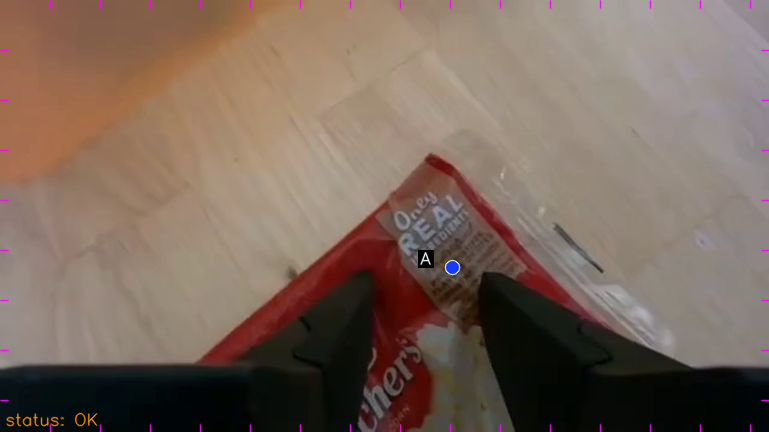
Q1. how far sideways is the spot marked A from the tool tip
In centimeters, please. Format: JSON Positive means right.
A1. {"right_cm": 0.8}

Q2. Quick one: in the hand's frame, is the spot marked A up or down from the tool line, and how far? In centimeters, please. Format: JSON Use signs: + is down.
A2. {"down_cm": -0.4}

